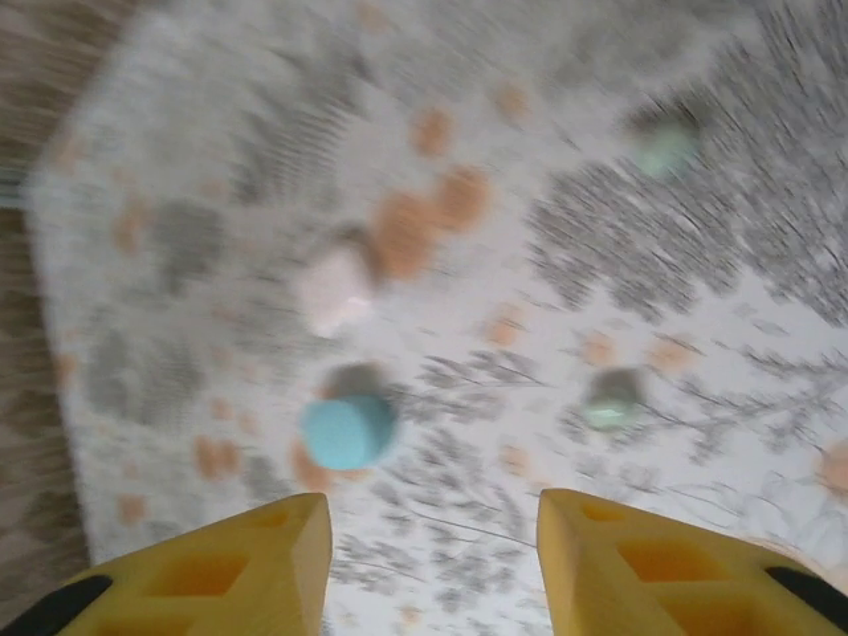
How wide should I open the fingers to get around the blue case seen at [349, 431]?
Answer: approx. 3.9 centimeters
how far away is the pinkish case seen at [334, 290] from the camera in this shot
Answer: approx. 28.6 centimeters
What's the range from the camera to the blue case seen at [349, 431]?
Answer: approx. 28.3 centimeters
